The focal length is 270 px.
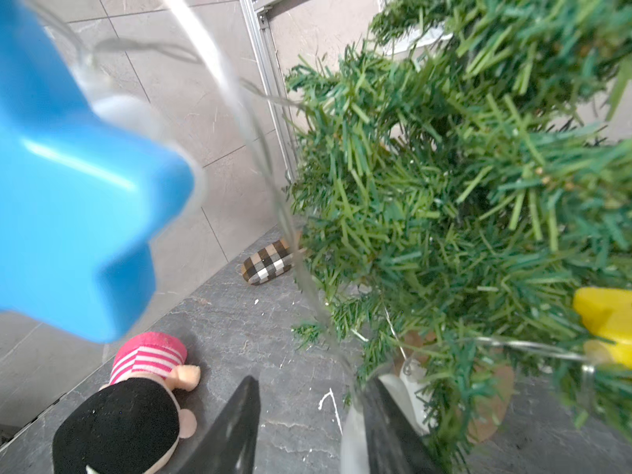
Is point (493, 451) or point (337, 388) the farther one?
point (337, 388)

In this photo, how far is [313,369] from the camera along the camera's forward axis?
342mm

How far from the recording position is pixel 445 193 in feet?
0.41

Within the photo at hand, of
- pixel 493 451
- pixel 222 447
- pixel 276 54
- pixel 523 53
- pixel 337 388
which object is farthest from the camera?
pixel 276 54

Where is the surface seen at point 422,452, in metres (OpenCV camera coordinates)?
(0.025, 0.047, 0.061)

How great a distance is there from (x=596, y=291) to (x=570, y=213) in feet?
0.16

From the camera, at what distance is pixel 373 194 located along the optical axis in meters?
0.12

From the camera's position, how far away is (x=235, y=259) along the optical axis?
1.901ft

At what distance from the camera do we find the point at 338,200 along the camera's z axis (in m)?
0.13

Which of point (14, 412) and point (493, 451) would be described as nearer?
point (493, 451)

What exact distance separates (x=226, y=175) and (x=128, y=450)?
1.593 ft

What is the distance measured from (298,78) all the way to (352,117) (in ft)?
0.16

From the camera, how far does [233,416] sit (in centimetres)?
7.3

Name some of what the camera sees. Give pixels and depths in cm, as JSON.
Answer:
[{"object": "checkered pouch", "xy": [269, 262], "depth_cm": 48.4}]

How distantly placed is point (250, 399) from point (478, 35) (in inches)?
6.01

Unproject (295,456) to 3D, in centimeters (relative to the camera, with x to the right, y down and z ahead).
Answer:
(-2.2, 21.2, 27.5)

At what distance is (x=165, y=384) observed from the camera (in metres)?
0.33

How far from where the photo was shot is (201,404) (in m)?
0.34
